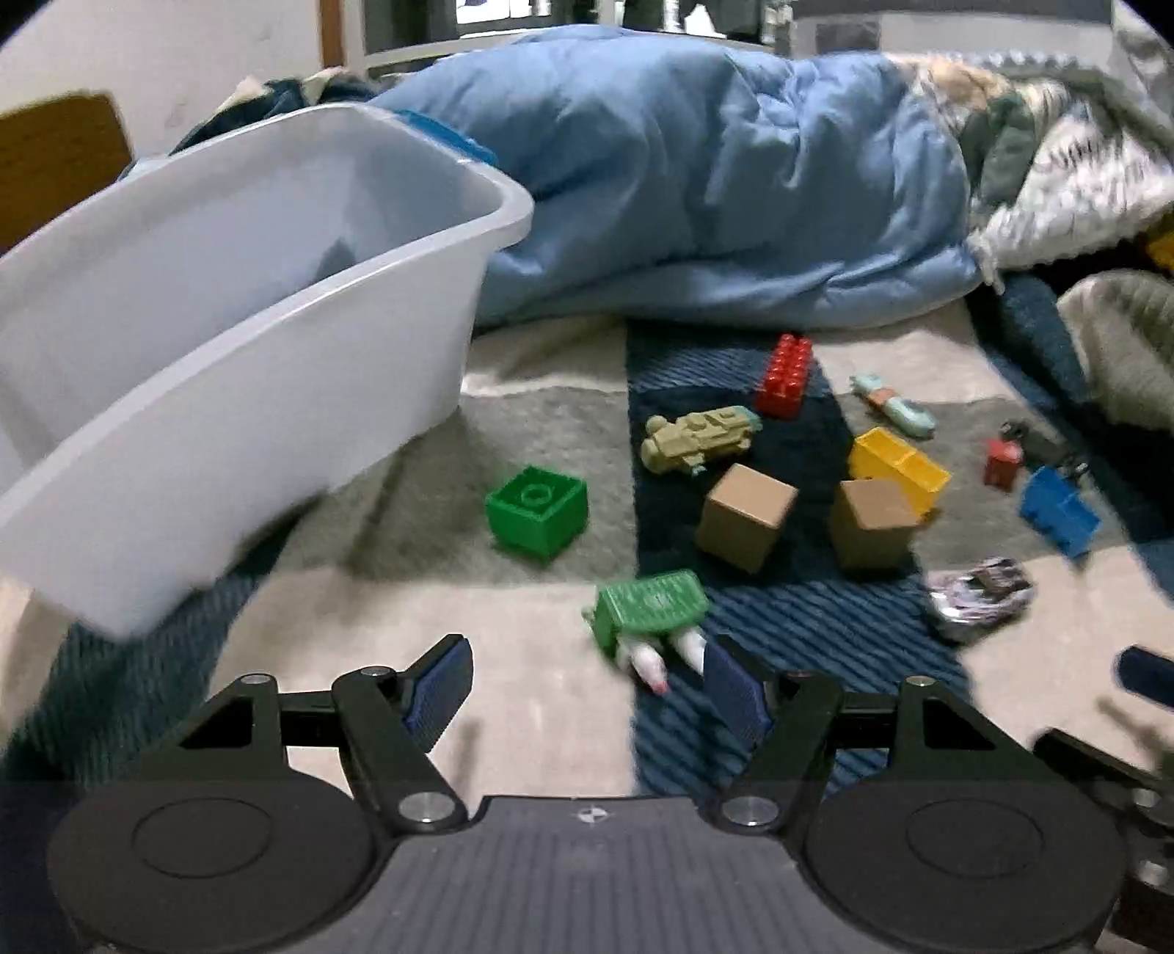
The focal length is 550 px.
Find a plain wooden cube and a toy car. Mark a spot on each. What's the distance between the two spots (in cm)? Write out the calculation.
Plain wooden cube: at (748, 505), depth ≈ 20.7 cm
Toy car: at (996, 591), depth ≈ 18.0 cm
Gap across the image ≈ 11.4 cm
Depth gap = 20.7 - 18.0 = 2.7 cm
Straight-line distance = sqrt(gap across the image^2 + depth gap^2) = sqrt(11.4^2 + 2.7^2) = 11.7 cm
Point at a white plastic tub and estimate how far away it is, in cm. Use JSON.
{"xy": [234, 329], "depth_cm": 13.3}
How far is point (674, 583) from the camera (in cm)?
18.6
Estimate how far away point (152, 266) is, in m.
0.205
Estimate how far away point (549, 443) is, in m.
0.281
